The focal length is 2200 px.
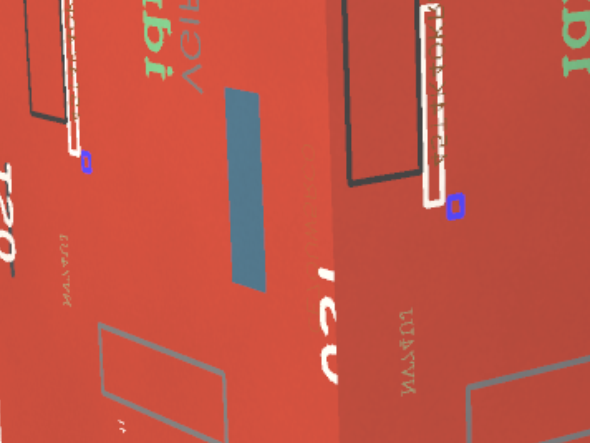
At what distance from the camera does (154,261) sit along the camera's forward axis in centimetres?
30.5

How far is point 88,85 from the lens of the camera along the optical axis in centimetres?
31.3

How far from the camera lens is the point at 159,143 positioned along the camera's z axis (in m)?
0.299

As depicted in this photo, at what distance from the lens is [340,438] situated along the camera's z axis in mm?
273

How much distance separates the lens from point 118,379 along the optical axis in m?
0.319

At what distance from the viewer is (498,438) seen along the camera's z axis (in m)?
0.288

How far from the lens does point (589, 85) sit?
28.8 cm

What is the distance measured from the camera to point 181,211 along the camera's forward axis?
0.297 metres

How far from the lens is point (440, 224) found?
277 millimetres
